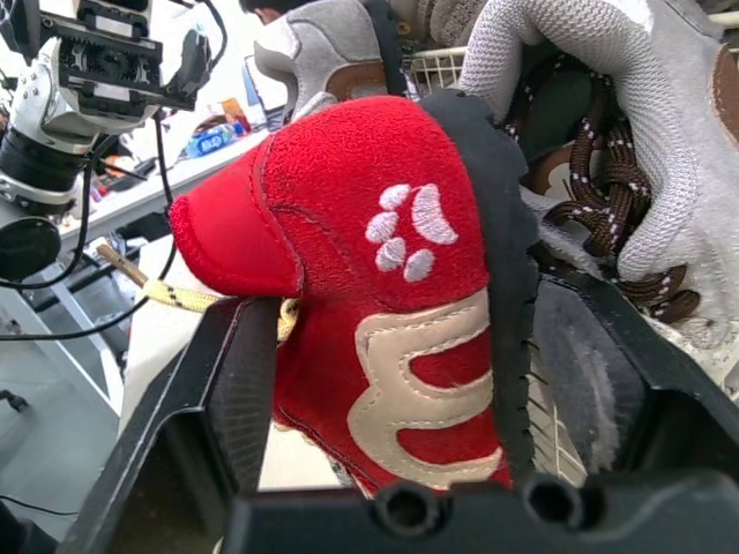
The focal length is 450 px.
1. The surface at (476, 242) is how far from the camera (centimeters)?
8 cm.
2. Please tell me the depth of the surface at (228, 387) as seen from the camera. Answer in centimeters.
7 cm.
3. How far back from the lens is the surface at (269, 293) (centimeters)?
9 cm.
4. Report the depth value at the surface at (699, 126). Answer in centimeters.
9 cm.
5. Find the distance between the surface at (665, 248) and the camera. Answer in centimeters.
9 cm.
